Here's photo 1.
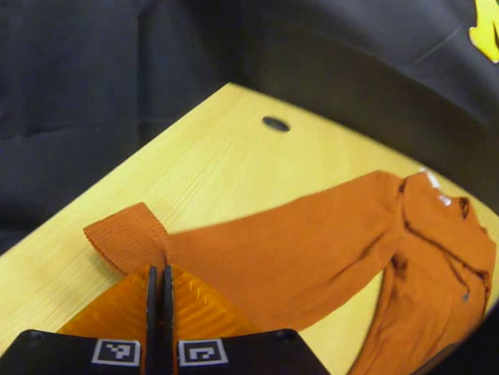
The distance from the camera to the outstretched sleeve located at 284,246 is 10 inches.
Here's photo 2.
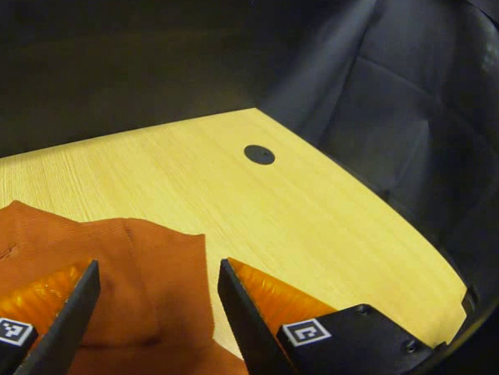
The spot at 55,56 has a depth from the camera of 7 inches.
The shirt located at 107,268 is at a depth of 8 inches.
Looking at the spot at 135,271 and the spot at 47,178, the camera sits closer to the spot at 135,271.
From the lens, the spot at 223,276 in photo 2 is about 6 inches away.
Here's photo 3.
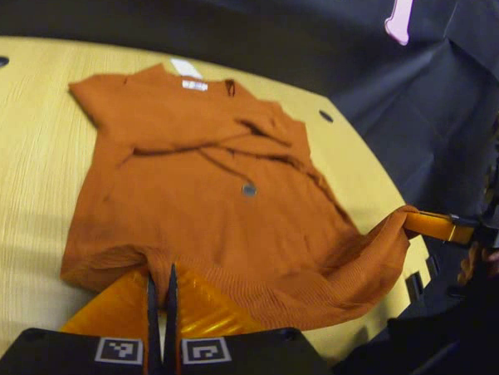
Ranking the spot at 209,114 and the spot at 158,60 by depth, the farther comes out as the spot at 158,60.
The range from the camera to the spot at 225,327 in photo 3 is 4 inches.
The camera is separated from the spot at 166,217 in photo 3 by 10 inches.
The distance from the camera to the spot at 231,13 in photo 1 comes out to 17 inches.
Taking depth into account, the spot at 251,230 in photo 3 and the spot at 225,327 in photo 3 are 9 inches apart.
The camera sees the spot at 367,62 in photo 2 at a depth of 25 inches.
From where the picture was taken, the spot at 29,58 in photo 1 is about 12 inches away.
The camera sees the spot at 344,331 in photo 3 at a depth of 11 inches.
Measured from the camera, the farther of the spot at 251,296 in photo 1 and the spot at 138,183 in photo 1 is the spot at 138,183 in photo 1.
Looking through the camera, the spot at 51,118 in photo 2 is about 9 inches away.
